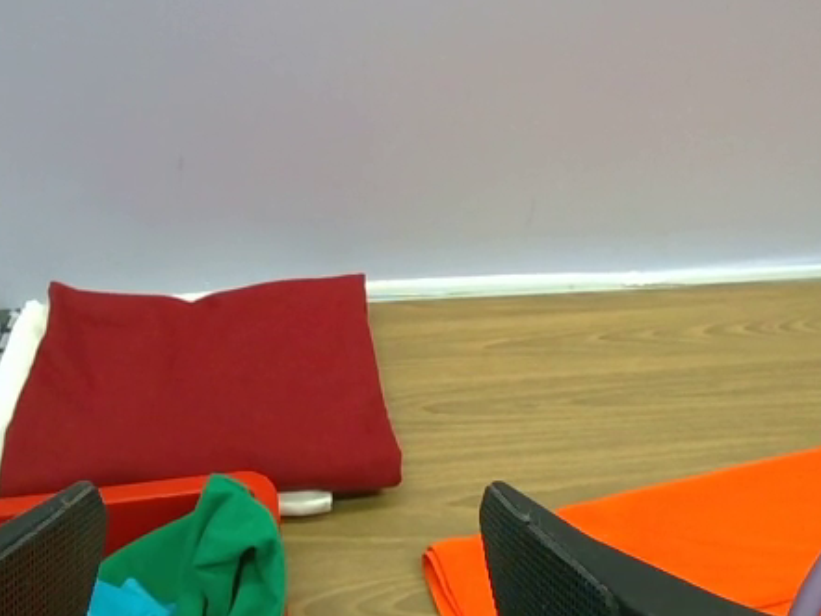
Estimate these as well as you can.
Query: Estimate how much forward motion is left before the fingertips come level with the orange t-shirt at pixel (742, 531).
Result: approx. 6.3 in
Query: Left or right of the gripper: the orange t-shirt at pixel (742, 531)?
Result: right
